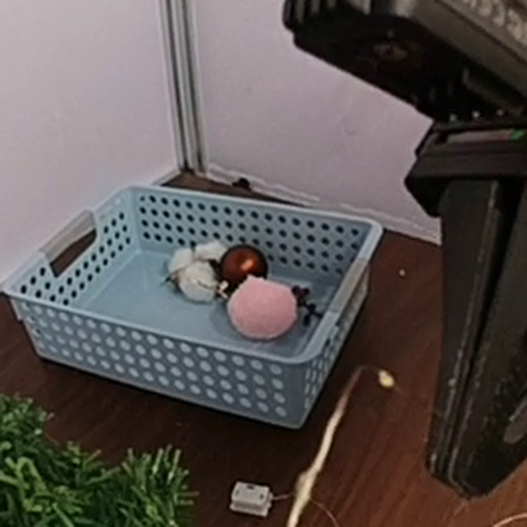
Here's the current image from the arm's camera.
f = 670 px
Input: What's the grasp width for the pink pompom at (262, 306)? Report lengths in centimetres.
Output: 6
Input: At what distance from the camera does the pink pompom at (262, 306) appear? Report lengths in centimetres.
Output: 59
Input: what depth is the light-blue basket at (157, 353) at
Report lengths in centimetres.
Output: 51
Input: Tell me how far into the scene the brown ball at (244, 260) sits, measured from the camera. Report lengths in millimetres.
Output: 645
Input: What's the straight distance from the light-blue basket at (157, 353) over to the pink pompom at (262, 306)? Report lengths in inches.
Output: 5
